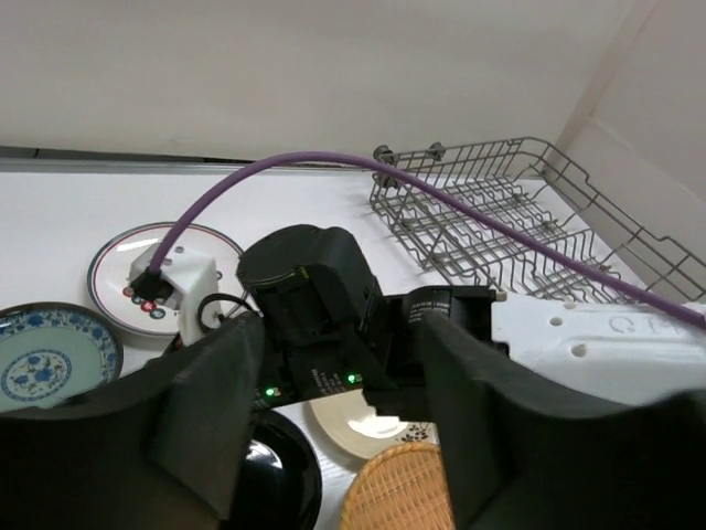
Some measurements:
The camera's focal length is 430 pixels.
the black plate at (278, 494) left/right of gripper = left
the black plate distance from lens (m) = 0.38
